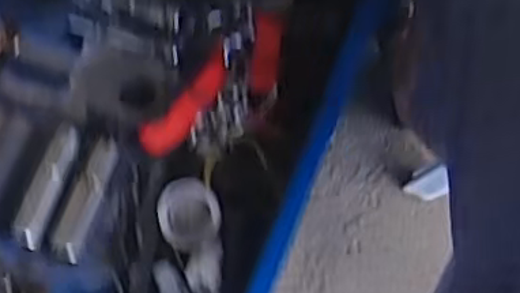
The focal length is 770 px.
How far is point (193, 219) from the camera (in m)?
0.414
